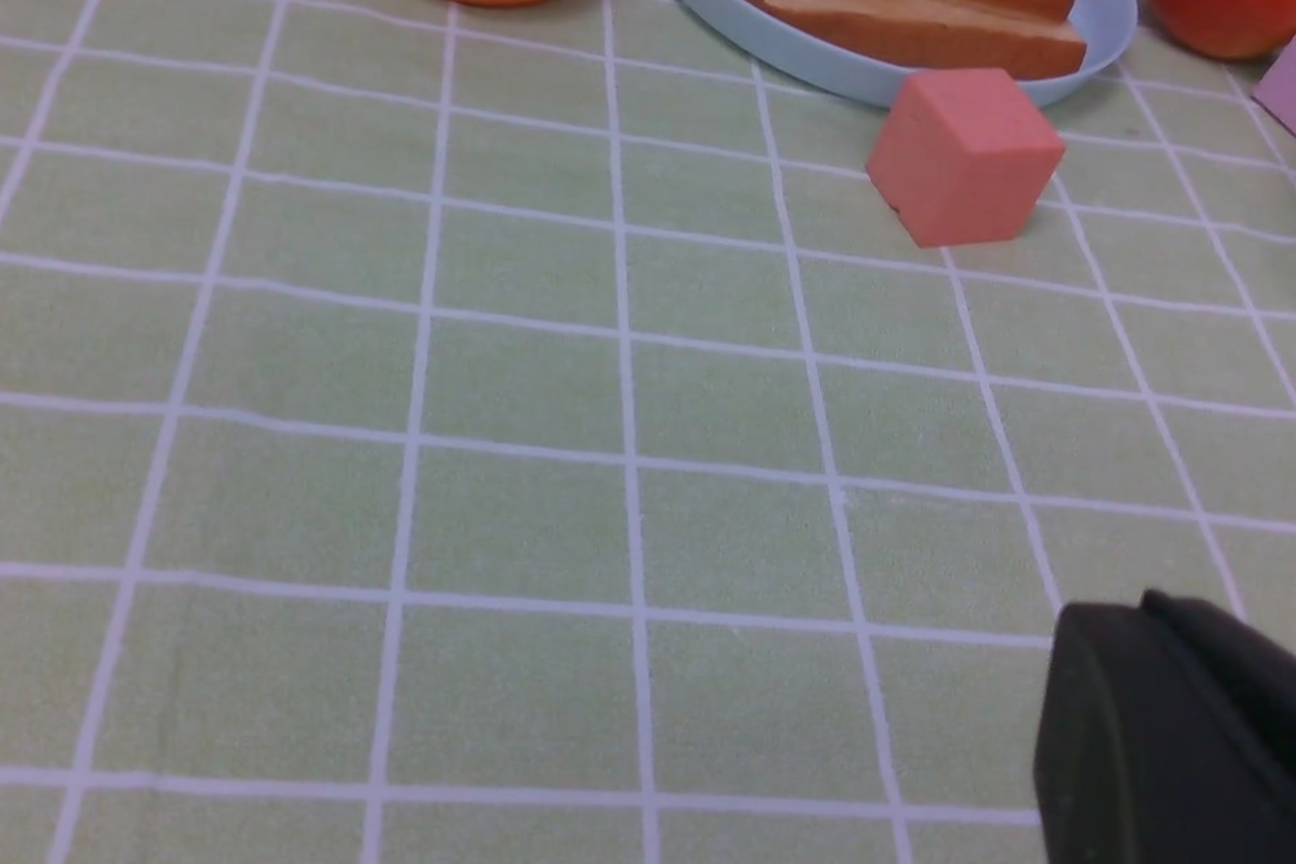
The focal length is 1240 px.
**Depth of the pink cube from the viewer?**
Close to 33.2 centimeters.

**need width of the pink cube**
4.8 centimeters

